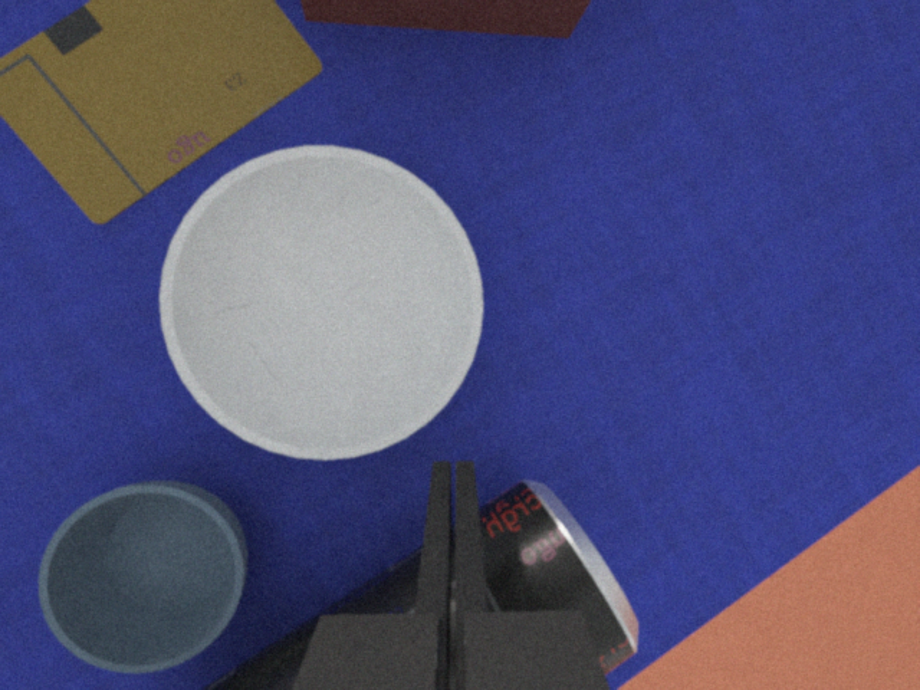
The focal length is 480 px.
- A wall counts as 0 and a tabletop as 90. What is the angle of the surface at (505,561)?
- 40°.
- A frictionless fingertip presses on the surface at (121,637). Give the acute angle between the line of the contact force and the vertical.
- 74°.
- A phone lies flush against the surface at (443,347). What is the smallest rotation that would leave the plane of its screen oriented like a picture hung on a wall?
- 42°.
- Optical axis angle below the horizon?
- 82°.
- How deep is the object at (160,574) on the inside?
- 17 mm.
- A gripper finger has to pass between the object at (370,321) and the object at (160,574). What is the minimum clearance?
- 20 mm.
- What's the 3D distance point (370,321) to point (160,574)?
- 100 mm.
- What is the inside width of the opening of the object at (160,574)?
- 47 mm.
